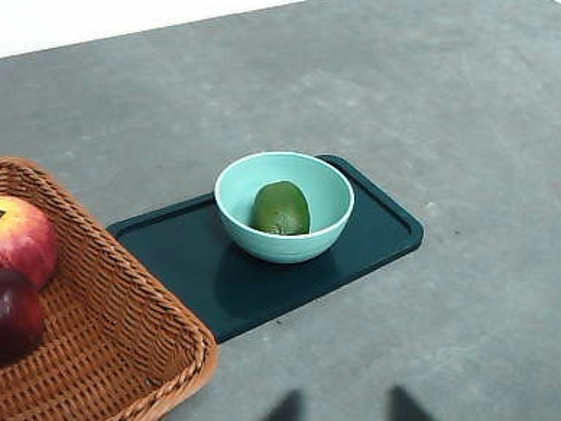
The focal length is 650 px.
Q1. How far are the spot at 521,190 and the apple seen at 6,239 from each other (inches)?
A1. About 19.7 inches.

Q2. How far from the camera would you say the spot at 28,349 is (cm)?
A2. 47.0 centimetres from the camera.

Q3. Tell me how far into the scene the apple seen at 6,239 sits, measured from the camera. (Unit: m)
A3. About 0.481 metres from the camera.

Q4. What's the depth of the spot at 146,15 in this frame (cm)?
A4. Looks like 90.1 centimetres.

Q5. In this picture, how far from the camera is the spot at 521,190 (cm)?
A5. That's 69.4 centimetres.

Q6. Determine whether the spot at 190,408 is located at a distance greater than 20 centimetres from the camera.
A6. Yes

